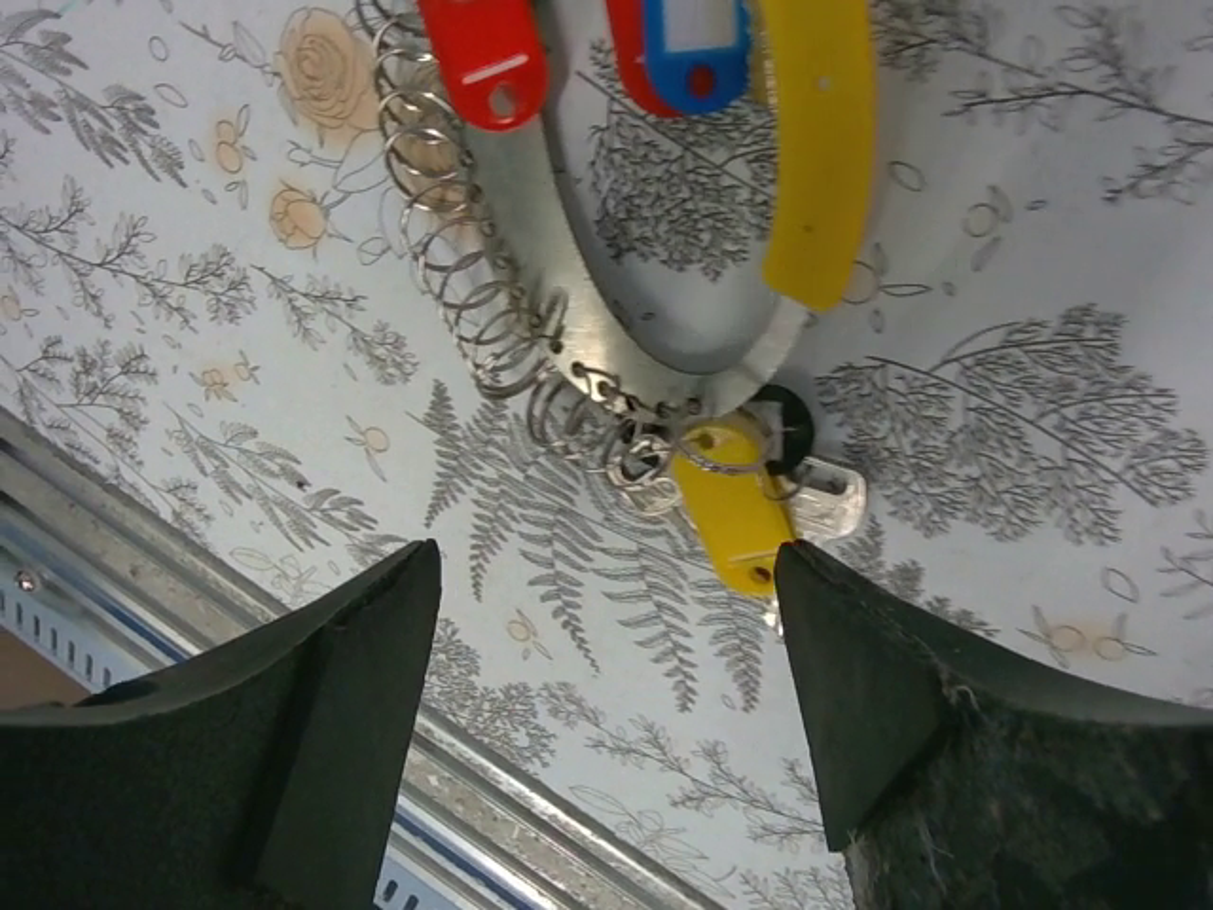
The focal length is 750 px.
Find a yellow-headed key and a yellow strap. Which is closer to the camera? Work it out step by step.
Yellow-headed key: at (730, 522), depth ≈ 18.0 cm
Yellow strap: at (819, 154), depth ≈ 13.4 cm
Compare the depths: 13.4 < 18.0
Closer to the camera: yellow strap
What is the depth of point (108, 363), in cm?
25.7
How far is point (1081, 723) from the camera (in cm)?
5.9
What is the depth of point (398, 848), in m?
0.307
